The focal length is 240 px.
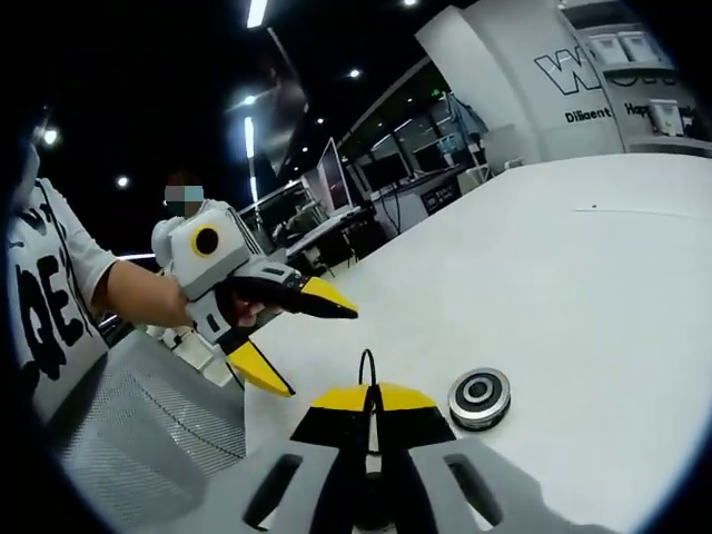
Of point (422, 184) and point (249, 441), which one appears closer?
point (249, 441)

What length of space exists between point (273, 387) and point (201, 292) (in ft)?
0.393

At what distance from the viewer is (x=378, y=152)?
4.057 m

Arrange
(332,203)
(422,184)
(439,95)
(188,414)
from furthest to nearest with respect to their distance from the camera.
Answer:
1. (439,95)
2. (422,184)
3. (332,203)
4. (188,414)

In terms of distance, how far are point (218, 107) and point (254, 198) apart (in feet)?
7.809

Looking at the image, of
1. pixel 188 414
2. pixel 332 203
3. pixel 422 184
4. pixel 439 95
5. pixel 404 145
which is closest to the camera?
pixel 188 414

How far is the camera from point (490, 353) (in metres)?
0.169

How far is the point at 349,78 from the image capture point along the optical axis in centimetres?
270.3

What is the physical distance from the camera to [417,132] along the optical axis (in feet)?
10.686

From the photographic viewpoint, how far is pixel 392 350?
23.9 centimetres

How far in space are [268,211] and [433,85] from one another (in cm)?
374.0

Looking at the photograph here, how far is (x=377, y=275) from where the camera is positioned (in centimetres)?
46.0

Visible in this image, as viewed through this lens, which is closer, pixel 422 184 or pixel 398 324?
pixel 398 324

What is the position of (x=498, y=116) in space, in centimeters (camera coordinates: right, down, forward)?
(136.0, -161.0, 171.8)

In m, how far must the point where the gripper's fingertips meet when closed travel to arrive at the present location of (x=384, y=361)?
0.109

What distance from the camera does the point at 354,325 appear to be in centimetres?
32.6

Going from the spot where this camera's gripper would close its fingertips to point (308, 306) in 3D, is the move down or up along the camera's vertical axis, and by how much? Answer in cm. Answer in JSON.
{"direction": "up", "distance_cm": 3.5}

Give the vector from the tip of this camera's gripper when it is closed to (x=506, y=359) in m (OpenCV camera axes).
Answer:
(0.107, 0.006, 0.028)

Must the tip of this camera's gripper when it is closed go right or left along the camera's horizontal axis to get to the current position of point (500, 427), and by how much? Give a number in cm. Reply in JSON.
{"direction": "right", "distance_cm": 8.1}

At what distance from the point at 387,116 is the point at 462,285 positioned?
13.892 ft

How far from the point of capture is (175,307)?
0.194 meters

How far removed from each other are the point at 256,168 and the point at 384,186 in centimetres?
263.0

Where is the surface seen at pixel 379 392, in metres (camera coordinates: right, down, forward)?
(0.006, 0.054, 0.098)

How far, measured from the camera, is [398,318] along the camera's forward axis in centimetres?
28.9

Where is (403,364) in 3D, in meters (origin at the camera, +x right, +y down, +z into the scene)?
(0.036, 0.086, 0.212)

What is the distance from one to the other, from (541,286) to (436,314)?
124mm
